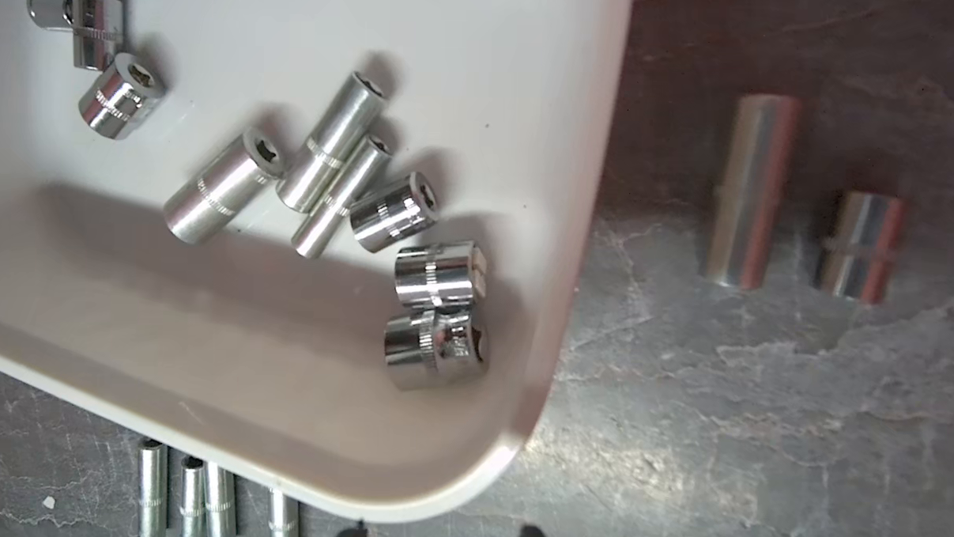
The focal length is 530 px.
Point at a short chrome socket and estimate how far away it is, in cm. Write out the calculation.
Position in the image: (127, 88)
Edges: (92, 129), (147, 66)
Span in the image = √((147 - 92)² + (129 - 66)²) = 84 px
Real span ≈ 3.2 cm
Distance from the camera = focal length × real span / span in the image = 530 × 3.2 / 84 = 20.2 cm
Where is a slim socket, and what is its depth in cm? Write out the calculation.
Position in the image: (370, 157)
Edges: (299, 254), (381, 142)
Span in the image = √((381 - 299)² + (254 - 142)²) = 139 px
Real span ≈ 5.0 cm
Distance from the camera = focal length × real span / span in the image = 530 × 5.0 / 139 = 19.1 cm
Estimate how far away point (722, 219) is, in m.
0.15
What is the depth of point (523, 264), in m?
0.18
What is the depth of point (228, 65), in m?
0.20
